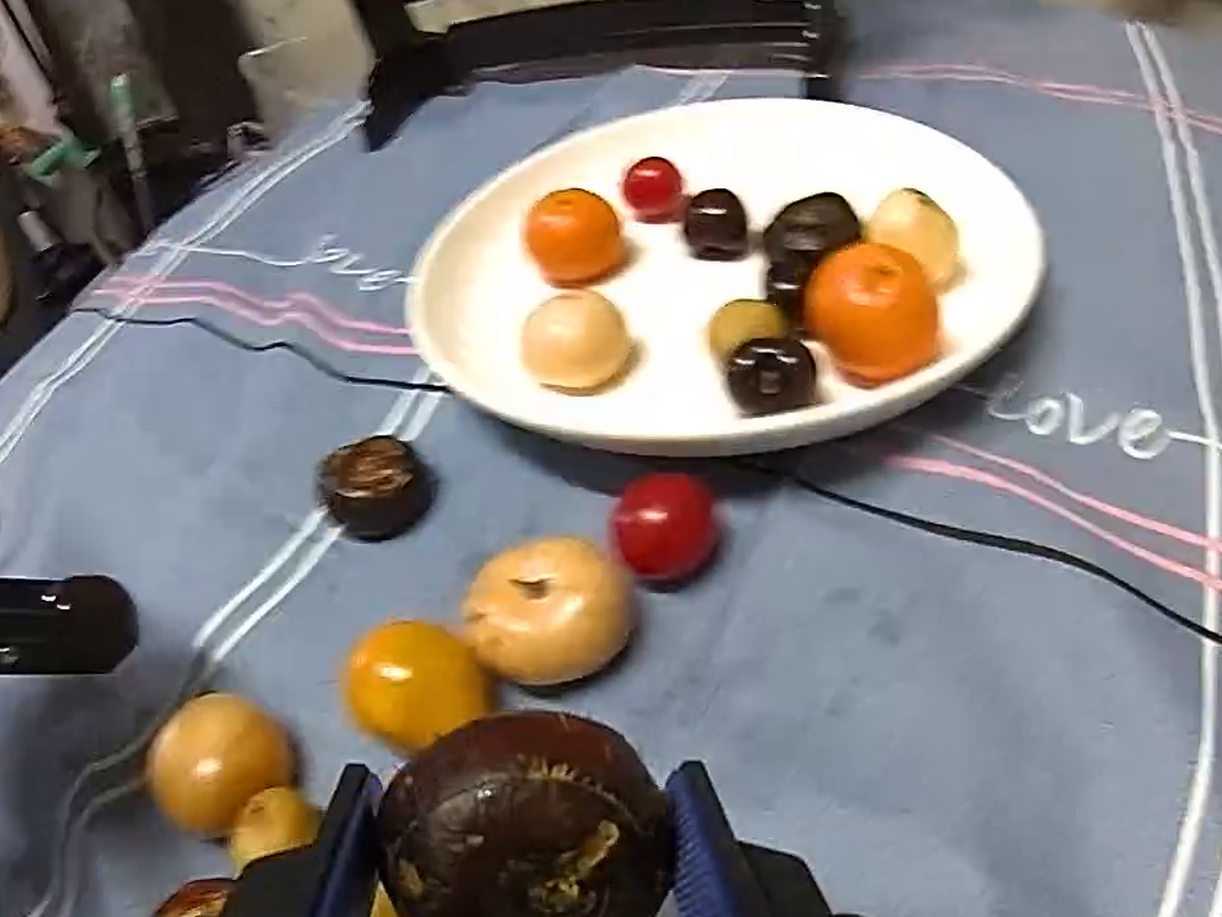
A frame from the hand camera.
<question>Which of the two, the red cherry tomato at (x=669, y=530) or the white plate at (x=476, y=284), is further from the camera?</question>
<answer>the white plate</answer>
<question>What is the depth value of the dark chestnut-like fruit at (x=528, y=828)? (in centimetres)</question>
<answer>10.1 centimetres</answer>
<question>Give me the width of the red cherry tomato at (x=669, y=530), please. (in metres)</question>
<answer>0.031 metres</answer>
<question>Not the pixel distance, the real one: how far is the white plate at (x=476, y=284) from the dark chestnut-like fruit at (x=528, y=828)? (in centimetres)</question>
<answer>29.5 centimetres</answer>
